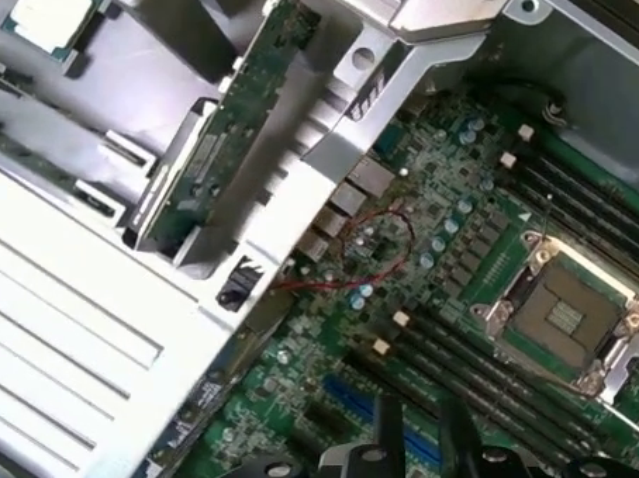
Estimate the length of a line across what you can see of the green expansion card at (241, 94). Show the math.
Real span ≈ 15.8 cm
Edges: (149, 249), (298, 1)
Apparent span = √((298 − 149)² + (249 − 1)²) = 289 px
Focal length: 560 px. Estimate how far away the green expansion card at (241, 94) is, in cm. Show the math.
Depth = focal length × real span / apparent span = 560 × 15.8 / 289 = 30.6 cm
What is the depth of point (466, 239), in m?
0.349
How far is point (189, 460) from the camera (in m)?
0.341
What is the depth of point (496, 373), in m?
0.345
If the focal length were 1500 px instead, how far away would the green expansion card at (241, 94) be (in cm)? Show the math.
Depth = focal length × real span / apparent span = 1500 × 15.8 / 289 = 82.0 cm
